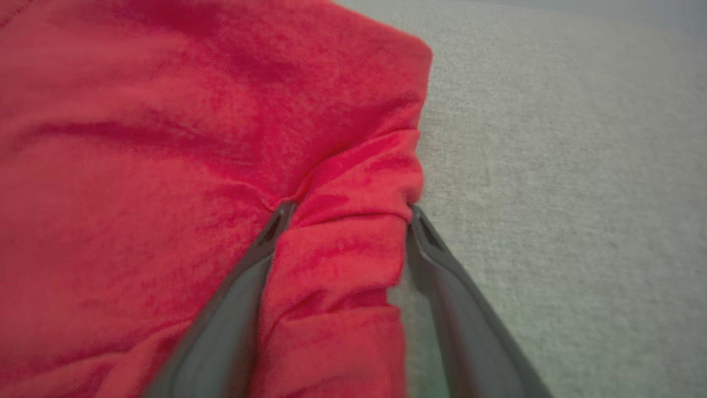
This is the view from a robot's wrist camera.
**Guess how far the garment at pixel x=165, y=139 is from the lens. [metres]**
0.098

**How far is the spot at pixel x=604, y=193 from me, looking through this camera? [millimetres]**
107

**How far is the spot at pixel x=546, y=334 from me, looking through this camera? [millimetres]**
80

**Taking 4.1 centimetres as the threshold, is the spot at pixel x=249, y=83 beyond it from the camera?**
Yes

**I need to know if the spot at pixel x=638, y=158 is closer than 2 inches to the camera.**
No

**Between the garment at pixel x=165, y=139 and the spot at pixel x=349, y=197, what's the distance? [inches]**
2.8

